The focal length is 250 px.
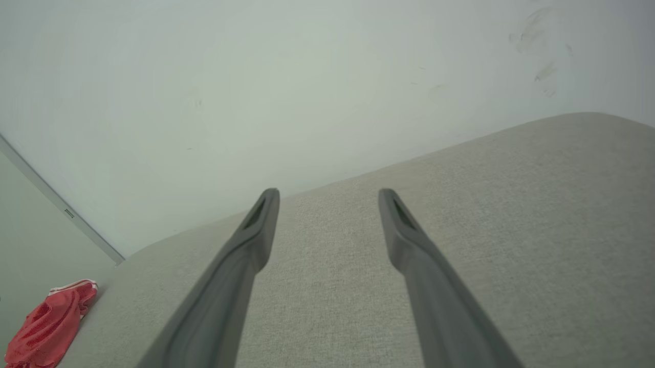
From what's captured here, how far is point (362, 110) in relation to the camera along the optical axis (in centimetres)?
57.8

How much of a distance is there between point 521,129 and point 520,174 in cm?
15.5

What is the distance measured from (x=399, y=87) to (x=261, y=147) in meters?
0.36

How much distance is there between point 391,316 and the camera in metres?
0.22

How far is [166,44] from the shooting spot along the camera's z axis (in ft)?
1.83

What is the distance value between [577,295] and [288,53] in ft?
1.90

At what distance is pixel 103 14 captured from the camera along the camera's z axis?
54.2cm

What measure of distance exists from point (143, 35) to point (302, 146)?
444mm

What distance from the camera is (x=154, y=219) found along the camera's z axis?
83.0cm

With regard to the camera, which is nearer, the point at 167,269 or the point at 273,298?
the point at 273,298

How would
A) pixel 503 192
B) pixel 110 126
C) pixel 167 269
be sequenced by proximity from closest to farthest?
pixel 503 192 < pixel 167 269 < pixel 110 126

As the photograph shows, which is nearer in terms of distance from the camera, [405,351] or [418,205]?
[405,351]

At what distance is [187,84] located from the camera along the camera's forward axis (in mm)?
598

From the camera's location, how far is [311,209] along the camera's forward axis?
1.422 ft

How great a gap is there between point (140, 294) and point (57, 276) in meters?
0.67

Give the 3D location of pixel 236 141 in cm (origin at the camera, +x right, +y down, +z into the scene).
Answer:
(-23.6, -10.3, 65.4)

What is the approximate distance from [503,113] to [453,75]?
0.481 ft

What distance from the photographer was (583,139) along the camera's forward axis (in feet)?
1.03

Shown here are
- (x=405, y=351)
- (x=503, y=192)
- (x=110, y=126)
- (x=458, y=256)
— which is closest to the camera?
(x=405, y=351)

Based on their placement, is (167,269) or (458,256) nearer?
(458,256)

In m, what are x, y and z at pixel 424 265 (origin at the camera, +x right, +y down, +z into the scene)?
(0.029, 0.025, 0.072)

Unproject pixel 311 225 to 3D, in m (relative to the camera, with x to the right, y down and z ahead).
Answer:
(-0.023, 0.069, 0.387)

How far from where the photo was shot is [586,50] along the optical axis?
0.47 meters
